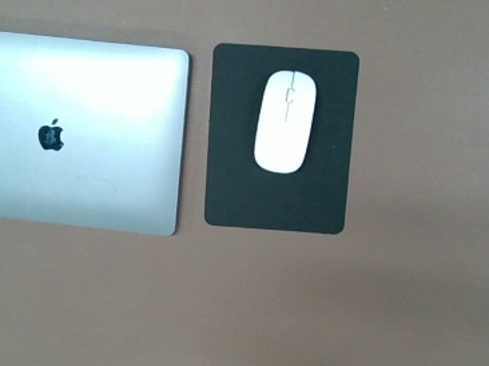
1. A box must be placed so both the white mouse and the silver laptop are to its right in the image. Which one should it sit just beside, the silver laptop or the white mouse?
the silver laptop
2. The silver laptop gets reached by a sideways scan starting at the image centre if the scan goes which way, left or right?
left
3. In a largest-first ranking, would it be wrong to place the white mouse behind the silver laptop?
no
